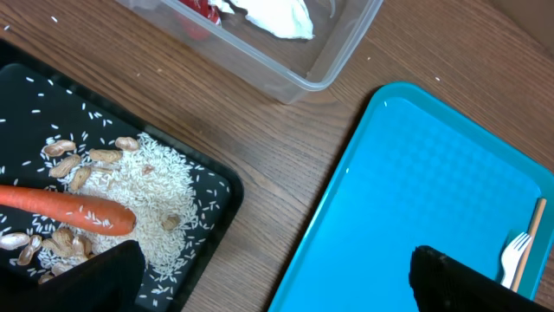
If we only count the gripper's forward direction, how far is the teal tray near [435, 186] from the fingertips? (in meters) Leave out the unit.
0.229

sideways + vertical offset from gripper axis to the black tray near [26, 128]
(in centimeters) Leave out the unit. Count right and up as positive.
-24.1, -2.1

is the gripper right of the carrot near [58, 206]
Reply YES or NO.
YES

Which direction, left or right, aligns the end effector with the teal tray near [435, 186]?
right

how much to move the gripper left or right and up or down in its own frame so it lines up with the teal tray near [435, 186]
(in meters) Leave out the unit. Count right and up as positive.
0.198, -0.116

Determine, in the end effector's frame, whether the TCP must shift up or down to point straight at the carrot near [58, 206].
down

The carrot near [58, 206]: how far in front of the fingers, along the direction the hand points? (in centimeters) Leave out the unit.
13.4

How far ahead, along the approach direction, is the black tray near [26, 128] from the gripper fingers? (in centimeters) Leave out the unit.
17.9

